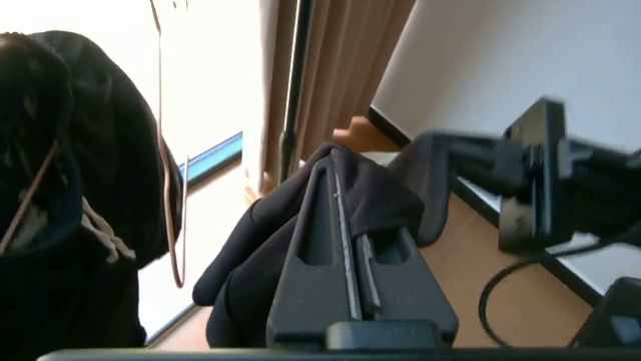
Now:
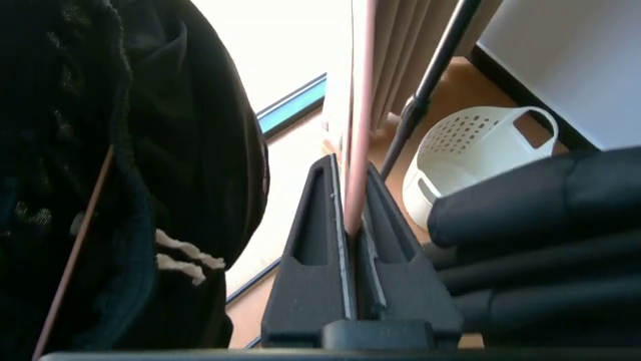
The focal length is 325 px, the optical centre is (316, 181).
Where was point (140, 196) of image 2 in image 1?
[74, 174]
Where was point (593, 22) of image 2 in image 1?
[443, 91]
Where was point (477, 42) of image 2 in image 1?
[371, 105]
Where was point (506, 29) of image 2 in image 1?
[389, 94]
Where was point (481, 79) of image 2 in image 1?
[377, 133]
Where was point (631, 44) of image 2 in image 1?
[467, 106]
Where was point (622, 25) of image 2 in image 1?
[459, 93]
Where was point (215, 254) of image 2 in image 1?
[128, 245]
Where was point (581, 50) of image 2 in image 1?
[440, 110]
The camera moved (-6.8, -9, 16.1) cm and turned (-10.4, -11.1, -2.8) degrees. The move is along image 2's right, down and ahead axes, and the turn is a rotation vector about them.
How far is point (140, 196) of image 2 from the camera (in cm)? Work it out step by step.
In image 1: (74, 174)
Lens distortion: small
With the camera's turn undone = (74, 174) rotated by (10.4, 11.1, 2.8) degrees = (158, 109)
Disparity in y = 109 − 196 = -87 px
Pixels from centre = 109 − 181 = -72 px
Depth = (focal length × move down − pixels from centre × move ahead) / disparity = (325 × (-9) − (-72) × 16.1) / (-87) = (-2925 − (-1159.2)) / (-87) = -1765.8 / (-87) = 20.3 cm
